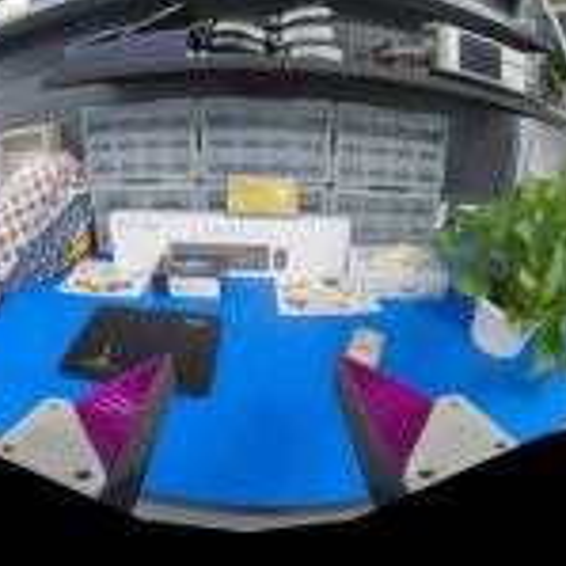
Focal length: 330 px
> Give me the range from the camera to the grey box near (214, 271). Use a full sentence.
The distance from the camera to the grey box near (214, 271) is 66.3 cm.
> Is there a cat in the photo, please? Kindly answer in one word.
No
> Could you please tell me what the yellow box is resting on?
A long white box
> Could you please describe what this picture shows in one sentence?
A two-fingered gripper with magenta ribbed pads reaches over a blue work surface holding a black mat, several boxes, printed sheets and a potted plant, with clear storage drawers and a shelf behind.
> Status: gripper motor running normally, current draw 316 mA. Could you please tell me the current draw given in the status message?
The current draw is 316 mA.
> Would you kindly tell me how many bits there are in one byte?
Eight bits
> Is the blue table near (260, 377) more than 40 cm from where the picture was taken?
Yes.
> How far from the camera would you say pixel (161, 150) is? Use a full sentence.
Measured from the camera, pixel (161, 150) is 66.0 cm away.
